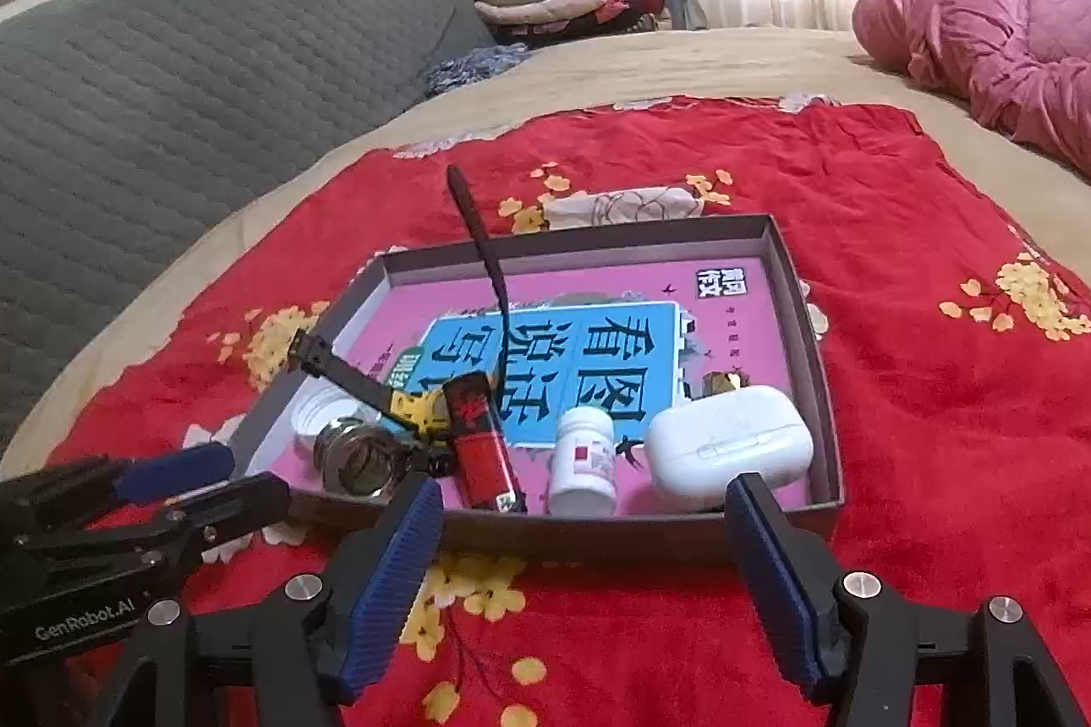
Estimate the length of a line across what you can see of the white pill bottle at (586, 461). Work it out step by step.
Actual size ~ 2.4 cm
Opposite edges: (551, 461), (614, 461)
Size in pixels = 614 - 551 = 63 px
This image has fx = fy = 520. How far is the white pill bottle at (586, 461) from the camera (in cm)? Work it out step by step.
Depth = focal length * actual size / size in pixels = 520 * 2.4 / 63 = 19.8 cm
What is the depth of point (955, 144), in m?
0.496
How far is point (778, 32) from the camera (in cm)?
130.0
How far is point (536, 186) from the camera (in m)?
0.491
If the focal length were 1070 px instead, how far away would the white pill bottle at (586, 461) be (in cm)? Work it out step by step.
Depth = focal length * actual size / size in pixels = 1070 * 2.4 / 63 = 40.8 cm
